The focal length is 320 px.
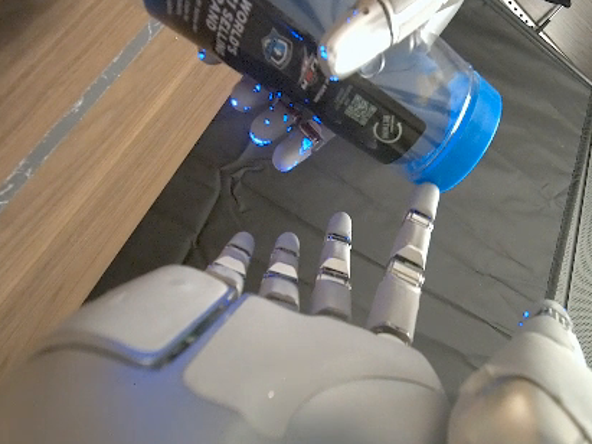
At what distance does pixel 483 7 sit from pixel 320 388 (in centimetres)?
104.7

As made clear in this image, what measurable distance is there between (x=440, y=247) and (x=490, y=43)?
1.780 feet

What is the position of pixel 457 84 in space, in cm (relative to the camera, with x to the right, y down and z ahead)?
(7.9, -6.3, 14.7)

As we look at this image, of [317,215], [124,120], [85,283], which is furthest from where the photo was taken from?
[317,215]

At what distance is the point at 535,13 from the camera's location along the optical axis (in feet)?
4.811

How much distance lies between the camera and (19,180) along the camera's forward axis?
29.5cm

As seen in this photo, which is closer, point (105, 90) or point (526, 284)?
point (105, 90)

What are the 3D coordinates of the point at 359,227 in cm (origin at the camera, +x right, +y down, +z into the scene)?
(12.7, 0.9, 61.6)

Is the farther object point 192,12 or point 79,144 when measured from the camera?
point 79,144

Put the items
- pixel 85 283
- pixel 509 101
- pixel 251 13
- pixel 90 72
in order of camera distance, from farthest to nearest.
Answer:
pixel 509 101 → pixel 85 283 → pixel 90 72 → pixel 251 13

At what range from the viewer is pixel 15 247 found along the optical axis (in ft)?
1.074

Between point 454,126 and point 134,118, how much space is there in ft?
1.148

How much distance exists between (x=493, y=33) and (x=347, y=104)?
35.76 inches

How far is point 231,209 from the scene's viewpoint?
22.80 inches

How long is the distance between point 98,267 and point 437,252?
0.579 metres

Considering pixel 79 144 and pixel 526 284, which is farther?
pixel 526 284

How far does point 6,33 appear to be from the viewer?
0.228 meters

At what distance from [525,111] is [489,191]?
10.27 inches

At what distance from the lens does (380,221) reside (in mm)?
628

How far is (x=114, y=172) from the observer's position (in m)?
0.409

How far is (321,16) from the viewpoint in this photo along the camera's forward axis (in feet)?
0.458

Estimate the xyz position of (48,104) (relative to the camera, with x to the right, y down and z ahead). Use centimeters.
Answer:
(-17.5, -7.8, 28.1)

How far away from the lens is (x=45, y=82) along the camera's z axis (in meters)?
0.270
